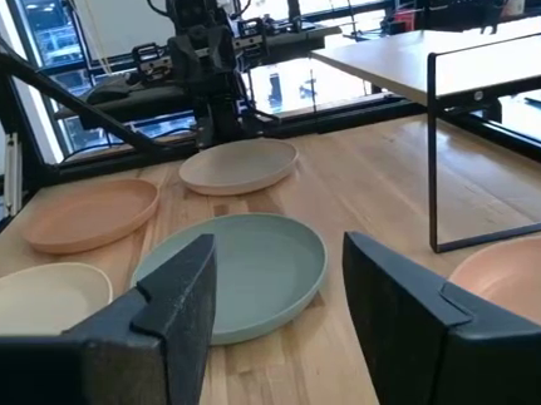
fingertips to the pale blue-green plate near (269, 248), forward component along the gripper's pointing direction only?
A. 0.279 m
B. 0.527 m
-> A
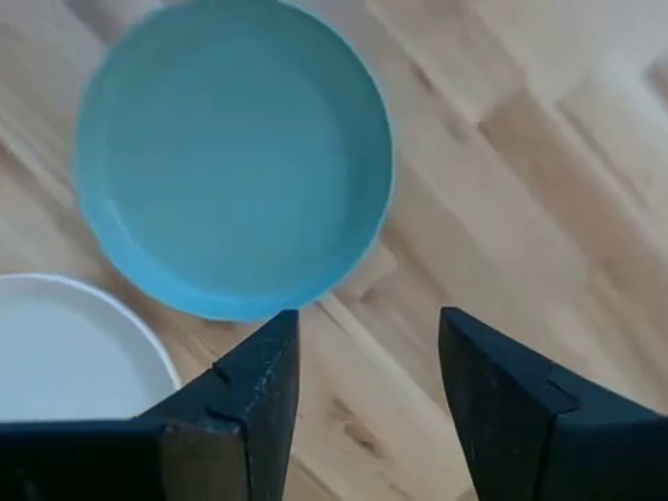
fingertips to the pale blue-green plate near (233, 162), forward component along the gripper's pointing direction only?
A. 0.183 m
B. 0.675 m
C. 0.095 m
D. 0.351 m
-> A
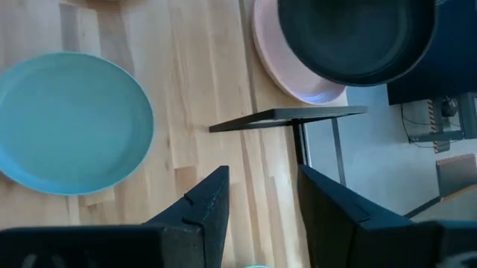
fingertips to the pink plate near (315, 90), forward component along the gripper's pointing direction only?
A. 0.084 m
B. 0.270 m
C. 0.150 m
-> B
